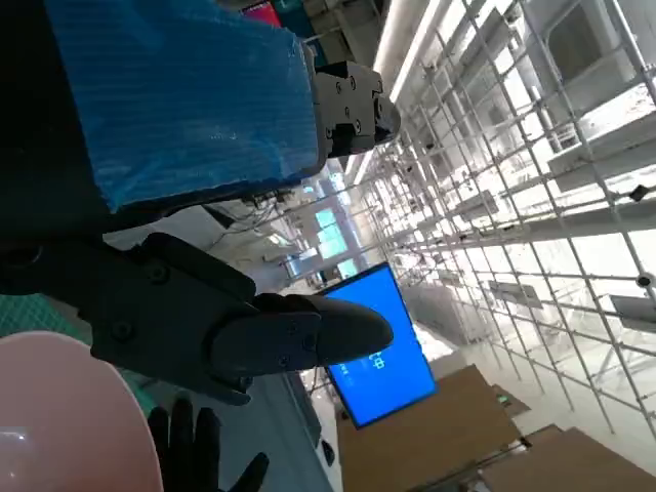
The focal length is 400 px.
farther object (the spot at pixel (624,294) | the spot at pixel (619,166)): the spot at pixel (624,294)
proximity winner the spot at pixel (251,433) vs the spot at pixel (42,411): the spot at pixel (42,411)
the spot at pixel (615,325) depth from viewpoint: 11.5 ft
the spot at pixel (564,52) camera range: 9.5 ft
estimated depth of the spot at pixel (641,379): 11.1 ft
